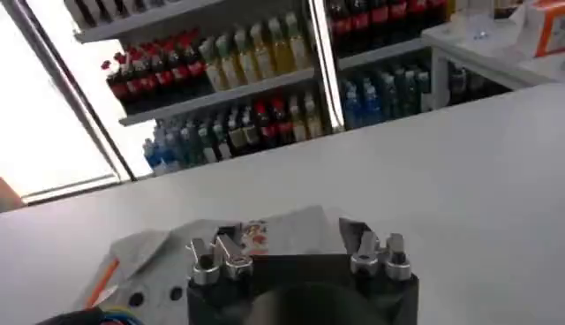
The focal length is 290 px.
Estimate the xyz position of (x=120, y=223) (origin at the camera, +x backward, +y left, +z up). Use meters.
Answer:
(-0.462, 0.264, -0.089)

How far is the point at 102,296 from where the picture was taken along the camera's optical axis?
1.047 ft

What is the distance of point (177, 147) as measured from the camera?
1.35 metres

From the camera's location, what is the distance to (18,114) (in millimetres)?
2019

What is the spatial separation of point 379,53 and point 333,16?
0.741 ft

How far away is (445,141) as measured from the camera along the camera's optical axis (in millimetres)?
422

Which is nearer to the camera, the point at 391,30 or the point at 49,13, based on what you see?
the point at 391,30

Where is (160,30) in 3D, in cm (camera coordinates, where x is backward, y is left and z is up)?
(-142.3, 61.7, 67.3)

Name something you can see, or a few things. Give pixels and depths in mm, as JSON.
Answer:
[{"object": "T-shirt", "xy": [282, 229], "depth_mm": 356}]

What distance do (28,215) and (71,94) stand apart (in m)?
1.70

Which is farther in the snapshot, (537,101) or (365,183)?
(537,101)

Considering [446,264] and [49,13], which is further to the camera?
[49,13]

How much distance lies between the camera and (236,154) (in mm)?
1377

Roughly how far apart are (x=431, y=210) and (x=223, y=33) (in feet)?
3.88

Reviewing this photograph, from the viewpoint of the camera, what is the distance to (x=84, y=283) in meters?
0.37

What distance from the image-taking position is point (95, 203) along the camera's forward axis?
0.54 metres

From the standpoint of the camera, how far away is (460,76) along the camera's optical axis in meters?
1.19

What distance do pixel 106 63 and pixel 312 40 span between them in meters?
0.88
